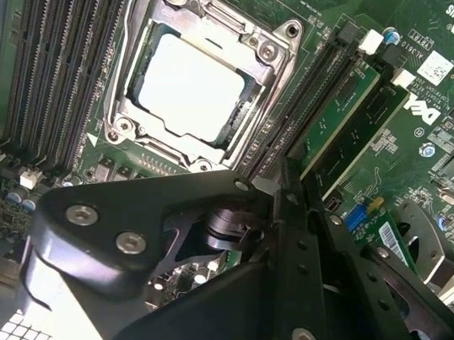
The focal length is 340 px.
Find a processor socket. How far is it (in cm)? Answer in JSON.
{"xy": [203, 83], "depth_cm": 15.9}
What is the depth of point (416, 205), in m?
0.16
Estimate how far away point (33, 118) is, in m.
0.18
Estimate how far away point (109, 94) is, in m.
0.17
